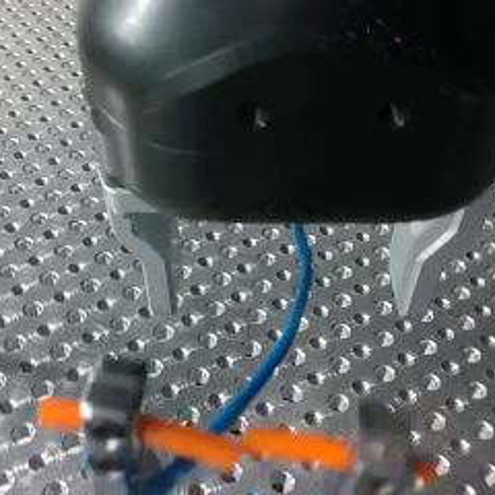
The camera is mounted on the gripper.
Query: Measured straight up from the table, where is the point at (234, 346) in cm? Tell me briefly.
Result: It's 0.0 centimeters up.
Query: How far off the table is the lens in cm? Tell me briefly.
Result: It's 22.3 centimeters up.
